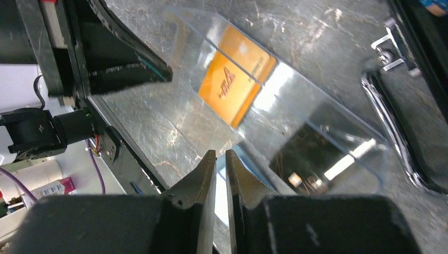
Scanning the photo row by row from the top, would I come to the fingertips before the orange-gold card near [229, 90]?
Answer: No.
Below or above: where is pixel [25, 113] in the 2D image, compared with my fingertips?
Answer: In the 2D image, pixel [25, 113] is above the fingertips.
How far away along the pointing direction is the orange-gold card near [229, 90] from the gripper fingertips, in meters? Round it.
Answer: 0.10 meters along the approach axis.
